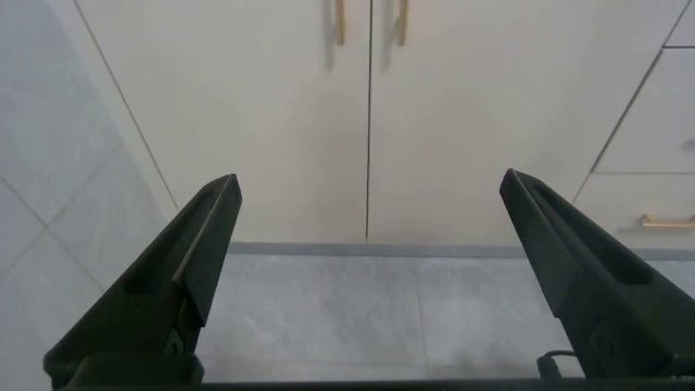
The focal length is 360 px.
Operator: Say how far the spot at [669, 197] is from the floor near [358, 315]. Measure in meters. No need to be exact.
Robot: 0.64 meters
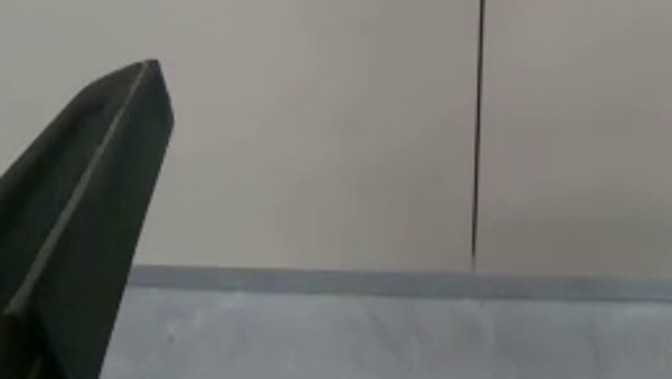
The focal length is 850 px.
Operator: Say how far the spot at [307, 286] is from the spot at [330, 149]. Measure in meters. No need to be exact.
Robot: 0.26 meters
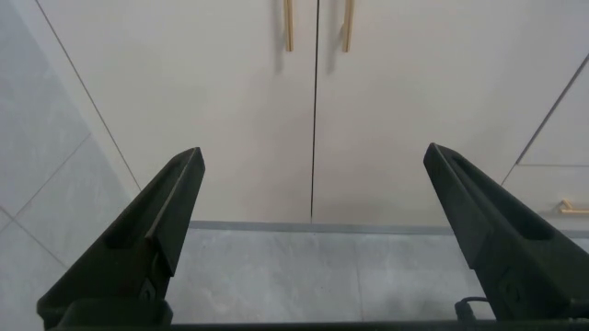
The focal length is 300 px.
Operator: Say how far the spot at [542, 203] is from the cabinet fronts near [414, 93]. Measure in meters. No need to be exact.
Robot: 0.44 meters
